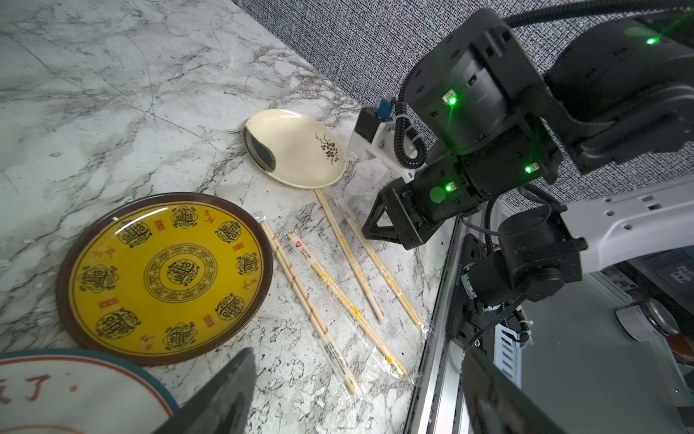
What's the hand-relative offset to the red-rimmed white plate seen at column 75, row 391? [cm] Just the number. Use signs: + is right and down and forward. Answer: [-17.2, 6.5, 2.6]
